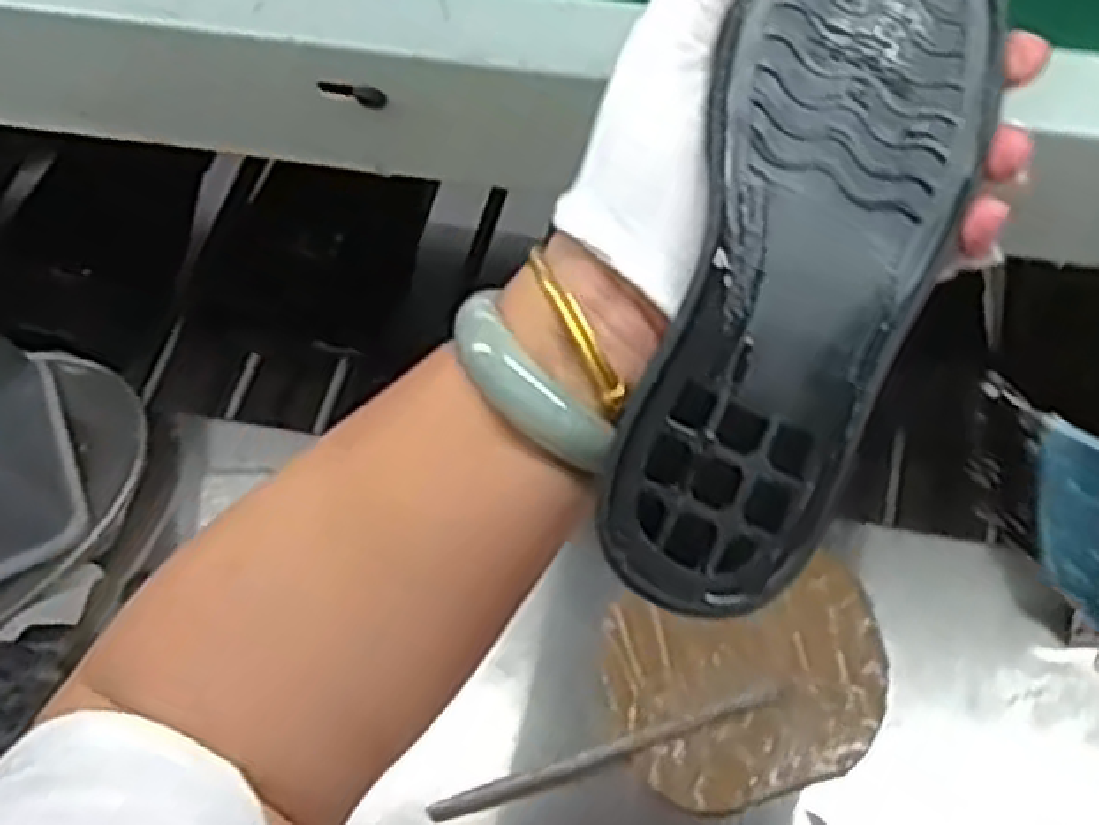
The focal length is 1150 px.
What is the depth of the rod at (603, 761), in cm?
62.4
